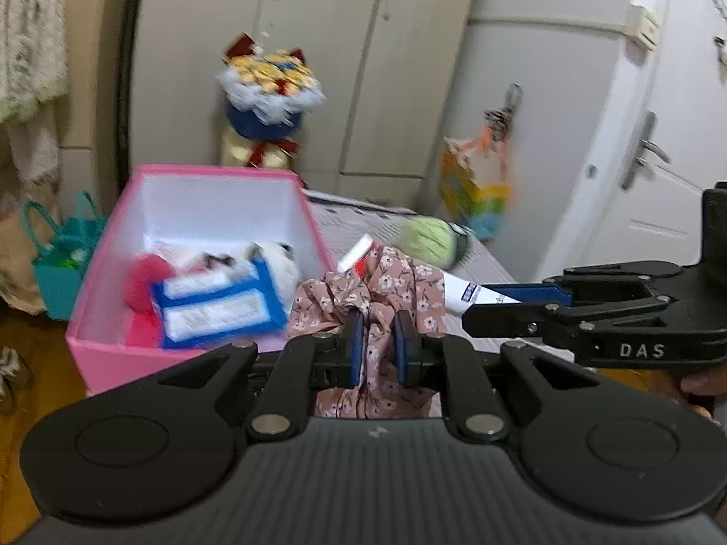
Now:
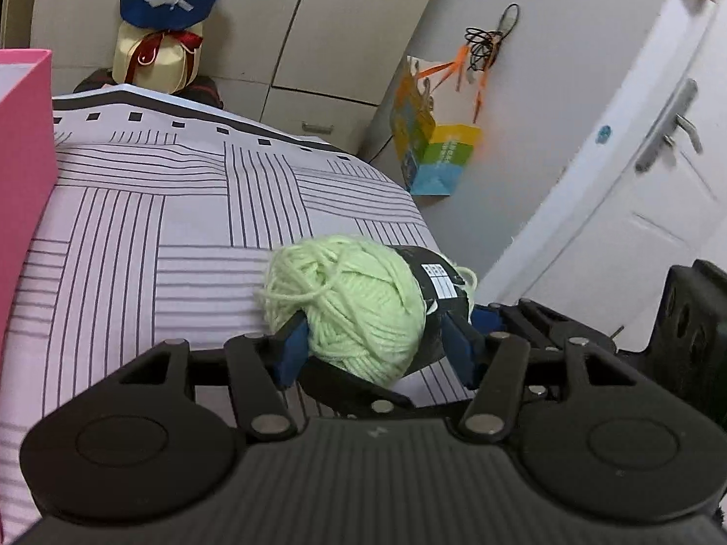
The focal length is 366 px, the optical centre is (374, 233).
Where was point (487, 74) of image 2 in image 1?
[505, 143]
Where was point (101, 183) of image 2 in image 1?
hidden
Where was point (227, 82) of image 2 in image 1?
[306, 174]
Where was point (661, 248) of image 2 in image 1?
[664, 242]
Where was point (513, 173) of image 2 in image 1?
[535, 211]
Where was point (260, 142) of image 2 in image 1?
[382, 217]
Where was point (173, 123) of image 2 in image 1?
[329, 211]
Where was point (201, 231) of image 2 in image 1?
hidden
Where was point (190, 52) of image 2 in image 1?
[289, 155]
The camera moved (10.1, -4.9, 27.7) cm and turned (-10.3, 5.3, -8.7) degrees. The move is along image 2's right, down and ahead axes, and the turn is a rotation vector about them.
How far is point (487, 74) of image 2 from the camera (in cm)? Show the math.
In image 1: (505, 143)
Lens distortion: too large to triangulate
Depth by eye ≈ 70.4 cm
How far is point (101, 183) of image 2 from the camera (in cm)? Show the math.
In image 1: hidden, so can't triangulate
Depth by eye ≈ 24.7 cm
